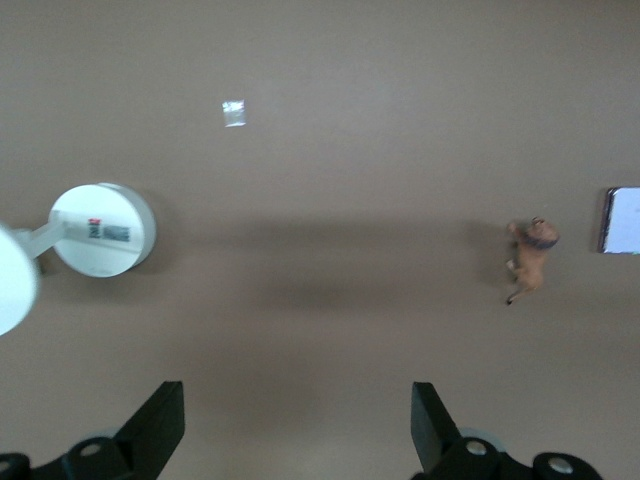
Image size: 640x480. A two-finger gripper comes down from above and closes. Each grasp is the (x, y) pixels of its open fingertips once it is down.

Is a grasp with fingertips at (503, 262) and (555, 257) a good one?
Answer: Yes

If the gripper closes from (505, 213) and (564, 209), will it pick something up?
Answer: No

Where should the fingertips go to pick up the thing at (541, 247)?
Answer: [[513, 253], [550, 251]]

